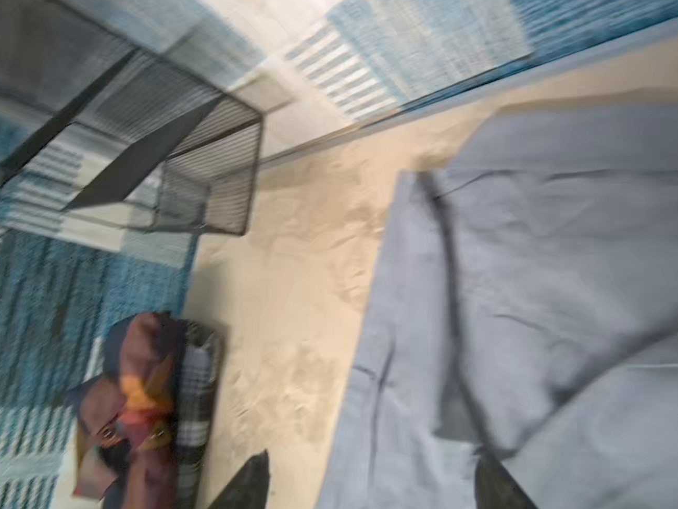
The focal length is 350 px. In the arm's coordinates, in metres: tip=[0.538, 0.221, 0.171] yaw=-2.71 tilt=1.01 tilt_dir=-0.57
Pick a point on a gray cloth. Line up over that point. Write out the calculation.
Gray cloth: at (622, 314)
Where the gripper would land: (542, 436)
Gap right in the picture ≈ 0.051 m
Gap up in the picture ≈ 0.061 m
Picture right, in the arm's axes = (cos(yaw), sin(yaw)) = (cos(-2.71), sin(-2.71)) = (-0.908, -0.418)
Picture up, in the arm's axes = (-sin(yaw), cos(yaw)) = (0.418, -0.908)
Move = gap right × picture right + gap up × picture up = 0.051 × (-0.908, -0.418) + 0.061 × (0.418, -0.908) = (-0.021, -0.077) m
Target = tip + move = (0.538, 0.221) + (-0.021, -0.077) = (0.517, 0.144) m
Distance to move = √((-0.021)² + (-0.077)²) = 0.080 m
Lined up already (within 0.02 m)? 0.080 ≥ 0.02, so no
